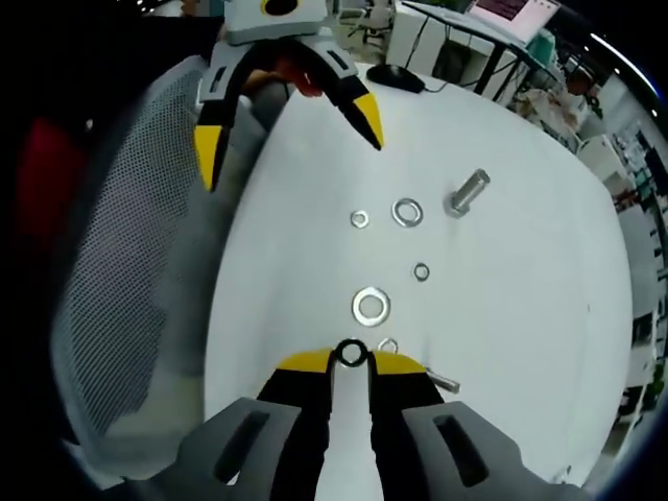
At what distance from the camera does the spot at <228, 287> appear?
Answer:
19.8 centimetres from the camera.
What is the depth value of the spot at <314, 325>?
Answer:
Somewhere near 19.2 centimetres.
Seen from the camera, which is farther off, the spot at <299, 324> or the spot at <449, 217>?
Answer:
the spot at <449, 217>
Compute the depth of the spot at <444, 261> in camera coordinates.
Answer:
I'd estimate 21.5 centimetres.
Please tell me the depth of the spot at <425, 252> as seen from the camera.
Answer:
I'd estimate 21.7 centimetres.
Could you estimate how far the spot at <240, 248> is from the camera?
Answer:
It's about 21.0 centimetres away.
Say how far the spot at <449, 217> is from the spot at <314, 325>.
Answer:
The distance is about 18.7 centimetres.
